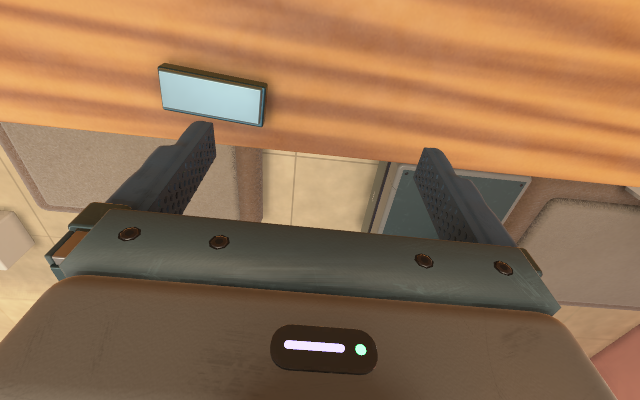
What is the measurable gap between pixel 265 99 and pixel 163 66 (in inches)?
3.38

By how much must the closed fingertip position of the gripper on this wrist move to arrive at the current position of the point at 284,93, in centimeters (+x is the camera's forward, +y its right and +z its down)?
(10.9, -3.2, -7.1)

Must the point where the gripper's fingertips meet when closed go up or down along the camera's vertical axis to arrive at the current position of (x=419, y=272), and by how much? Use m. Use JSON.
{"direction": "down", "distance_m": 0.044}

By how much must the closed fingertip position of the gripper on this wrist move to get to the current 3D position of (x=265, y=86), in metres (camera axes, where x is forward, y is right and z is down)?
(0.095, -0.046, -0.071)

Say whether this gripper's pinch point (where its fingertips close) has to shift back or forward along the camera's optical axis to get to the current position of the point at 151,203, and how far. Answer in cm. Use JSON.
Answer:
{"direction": "back", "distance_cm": 6.3}

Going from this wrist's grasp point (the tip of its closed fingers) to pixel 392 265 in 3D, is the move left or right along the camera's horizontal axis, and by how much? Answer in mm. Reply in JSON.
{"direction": "right", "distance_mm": 18}

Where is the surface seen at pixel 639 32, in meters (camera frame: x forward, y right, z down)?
(0.239, 0.256, -0.134)

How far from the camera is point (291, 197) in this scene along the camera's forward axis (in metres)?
1.326

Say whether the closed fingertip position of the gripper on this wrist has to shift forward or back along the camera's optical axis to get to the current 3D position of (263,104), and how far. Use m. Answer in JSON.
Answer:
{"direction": "forward", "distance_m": 0.101}

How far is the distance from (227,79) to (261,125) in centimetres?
4.7

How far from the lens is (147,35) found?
24.3cm

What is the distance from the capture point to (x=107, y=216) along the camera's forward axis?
0.241ft

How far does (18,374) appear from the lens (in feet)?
0.146

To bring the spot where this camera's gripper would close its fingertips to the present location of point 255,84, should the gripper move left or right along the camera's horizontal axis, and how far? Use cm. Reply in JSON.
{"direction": "left", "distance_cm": 5.5}

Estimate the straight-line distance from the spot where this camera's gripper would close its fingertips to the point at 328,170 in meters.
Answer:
1.081

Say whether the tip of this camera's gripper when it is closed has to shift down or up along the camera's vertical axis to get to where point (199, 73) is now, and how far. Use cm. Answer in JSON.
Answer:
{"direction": "up", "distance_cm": 8.0}

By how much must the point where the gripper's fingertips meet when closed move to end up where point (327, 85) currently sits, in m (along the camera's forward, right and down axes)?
(0.104, 0.007, -0.076)

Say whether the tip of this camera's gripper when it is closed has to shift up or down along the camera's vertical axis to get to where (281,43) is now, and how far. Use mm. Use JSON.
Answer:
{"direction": "up", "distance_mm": 103}

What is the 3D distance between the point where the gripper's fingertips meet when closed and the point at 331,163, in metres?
1.063
